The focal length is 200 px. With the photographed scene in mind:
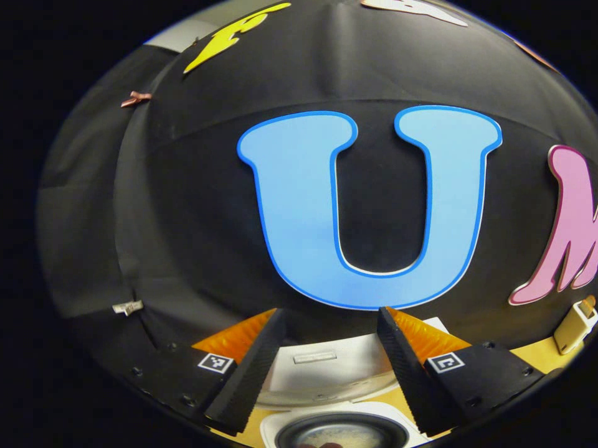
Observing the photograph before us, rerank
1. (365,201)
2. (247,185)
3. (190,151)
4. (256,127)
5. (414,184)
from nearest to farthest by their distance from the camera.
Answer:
(414,184)
(365,201)
(256,127)
(247,185)
(190,151)

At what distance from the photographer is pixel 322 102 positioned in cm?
19.4

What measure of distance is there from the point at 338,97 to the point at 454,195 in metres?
0.182

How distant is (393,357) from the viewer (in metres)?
0.085

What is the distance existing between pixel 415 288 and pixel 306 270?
153 mm

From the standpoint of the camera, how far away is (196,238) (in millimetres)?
372

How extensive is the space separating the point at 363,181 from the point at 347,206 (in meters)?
0.038

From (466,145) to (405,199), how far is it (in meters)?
0.103

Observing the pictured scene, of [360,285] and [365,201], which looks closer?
[365,201]

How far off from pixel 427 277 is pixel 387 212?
0.111m

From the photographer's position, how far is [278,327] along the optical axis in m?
0.129

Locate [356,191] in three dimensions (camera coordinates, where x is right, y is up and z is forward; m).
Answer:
(0.064, 0.041, 0.213)

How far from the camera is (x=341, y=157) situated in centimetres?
20.7

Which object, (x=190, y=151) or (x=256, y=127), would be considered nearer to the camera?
(x=256, y=127)

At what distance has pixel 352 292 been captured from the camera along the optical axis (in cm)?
25.1

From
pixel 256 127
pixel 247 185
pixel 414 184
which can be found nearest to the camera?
pixel 414 184

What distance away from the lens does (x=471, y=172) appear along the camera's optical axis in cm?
14.7

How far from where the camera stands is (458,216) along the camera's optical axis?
0.556 ft

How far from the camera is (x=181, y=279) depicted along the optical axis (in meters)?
0.458

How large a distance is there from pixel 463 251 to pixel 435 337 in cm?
15.8

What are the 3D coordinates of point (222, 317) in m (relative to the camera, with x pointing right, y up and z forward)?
(-0.225, -0.285, 0.470)

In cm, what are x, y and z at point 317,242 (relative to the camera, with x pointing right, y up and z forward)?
(2.4, -2.6, 25.1)
